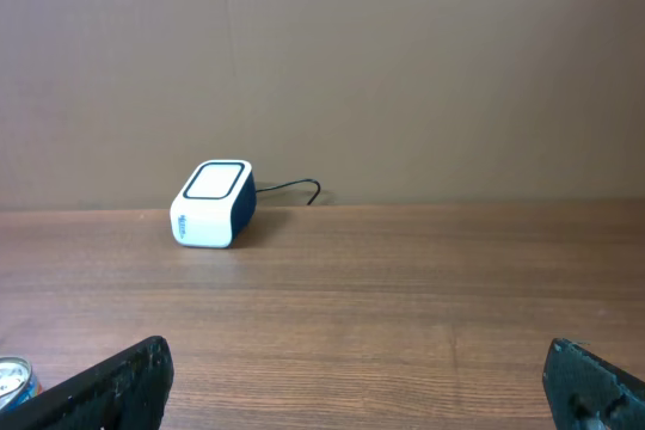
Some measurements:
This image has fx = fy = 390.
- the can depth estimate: 29 cm
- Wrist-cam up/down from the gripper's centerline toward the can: Down
